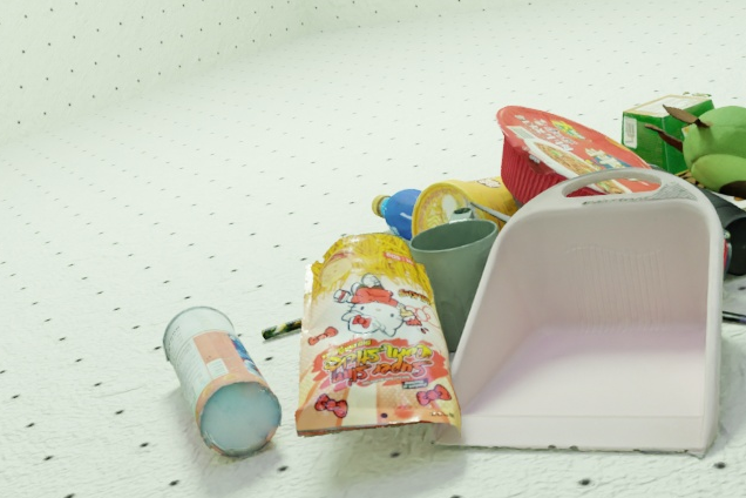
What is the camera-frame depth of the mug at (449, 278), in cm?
102.9
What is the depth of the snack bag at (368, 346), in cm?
88.1
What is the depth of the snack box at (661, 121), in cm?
130.6
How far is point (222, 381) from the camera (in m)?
0.93
